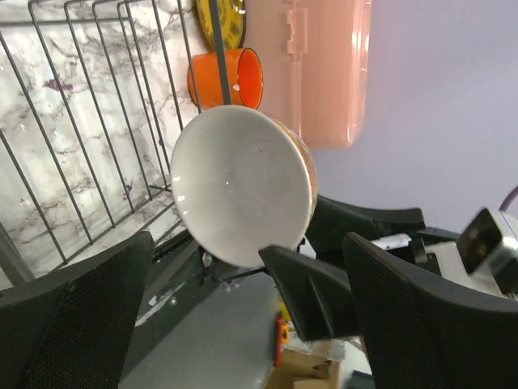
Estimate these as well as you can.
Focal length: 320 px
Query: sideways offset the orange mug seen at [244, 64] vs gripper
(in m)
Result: Centering the tool tip on the orange mug seen at [244, 64] calls for a sideways translation of 0.019 metres to the left.
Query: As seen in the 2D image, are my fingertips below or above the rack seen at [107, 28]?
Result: In the 2D image, the fingertips are below the rack seen at [107, 28].
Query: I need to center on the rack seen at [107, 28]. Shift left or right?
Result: In this image, the rack seen at [107, 28] sits on the gripper's left.
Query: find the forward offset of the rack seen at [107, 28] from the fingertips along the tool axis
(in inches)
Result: Projected onto the approach axis, the distance from the fingertips to the rack seen at [107, 28] comes to 10.4 inches.
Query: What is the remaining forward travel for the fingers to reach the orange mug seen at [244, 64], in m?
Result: Along the tool axis, the orange mug seen at [244, 64] sits beyond the tool tip by 0.372 metres.
